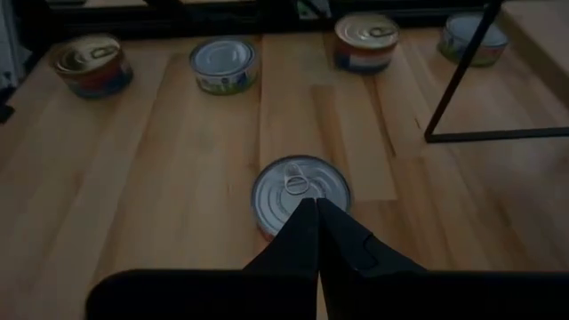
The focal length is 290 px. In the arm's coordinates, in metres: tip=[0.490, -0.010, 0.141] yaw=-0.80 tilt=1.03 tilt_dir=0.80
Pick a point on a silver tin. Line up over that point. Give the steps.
Silver tin: pixel (300, 189)
Where the gripper would land: (309, 302)
Offset right in the image ≈ -0.004 m
Offset up in the image ≈ 0.081 m
Image right, in the arm's axes = (cos(yaw), sin(yaw)) = (cos(-0.80), sin(-0.80)) = (0.697, -0.717)
Image up, in the arm's axes = (-sin(yaw), cos(yaw)) = (0.717, 0.697)
Move = offset right × image right + offset up × image up = -0.004 × (0.697, -0.717) + 0.081 × (0.717, 0.697) = (0.055, 0.059) m
New position = tip + move = (0.490, -0.010) + (0.055, 0.059) = (0.545, 0.049) m
Length of the move = √(0.055² + 0.059²) = 0.081 m
Lined up to begin with (within 0.02 m)? 0.081 ≥ 0.02, so no
